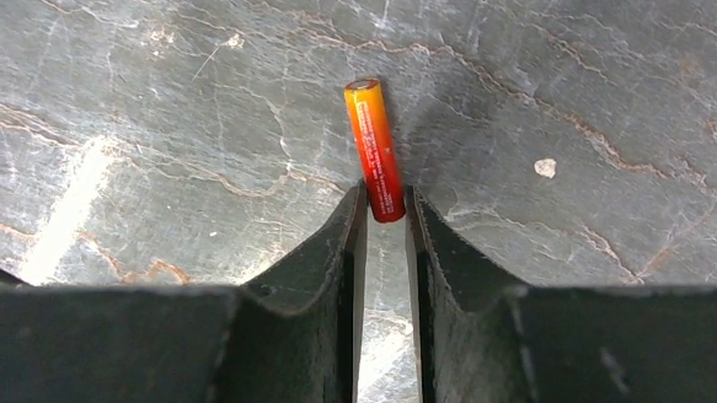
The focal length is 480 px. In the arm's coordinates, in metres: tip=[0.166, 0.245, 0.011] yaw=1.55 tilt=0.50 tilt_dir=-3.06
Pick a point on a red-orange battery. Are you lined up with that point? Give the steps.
Red-orange battery: at (374, 151)
Where the gripper would land: (384, 198)
Offset right in the picture ≈ -0.002 m
Offset up in the picture ≈ 0.018 m
Picture right, in the arm's axes = (cos(yaw), sin(yaw)) = (cos(1.55), sin(1.55)) = (0.021, 1.000)
Picture up, in the arm's axes = (-sin(yaw), cos(yaw)) = (-1.000, 0.021)
Move = offset right × picture right + offset up × picture up = -0.002 × (0.021, 1.000) + 0.018 × (-1.000, 0.021) = (-0.018, -0.002) m
New position = tip + move = (0.166, 0.245) + (-0.018, -0.002) = (0.148, 0.243) m
Length of the move = √((-0.018)² + (-0.002)²) = 0.018 m
Lined up (within 0.02 m)? 0.018 < 0.02, so yes
